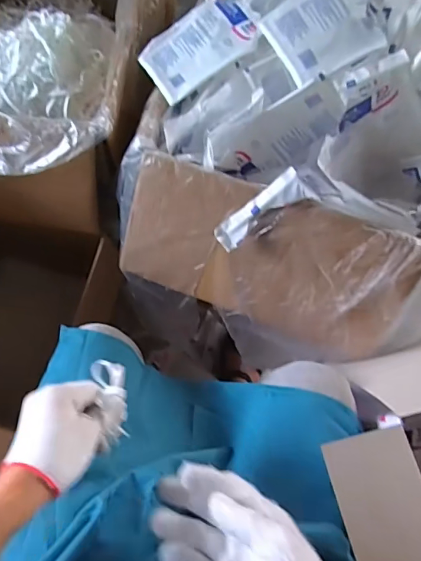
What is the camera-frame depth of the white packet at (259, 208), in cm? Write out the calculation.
Edge pixels: (220, 244), (300, 179)
Physical span across the line of sight: about 13.4 cm
Span in the image = sqrt((300 - 220)^2 + (244 - 179)^2) = 103 px
Focal length: about 440 px
Distance = focal length * physical span / span in the image = 440 * 13.4 / 103 = 57.2 cm
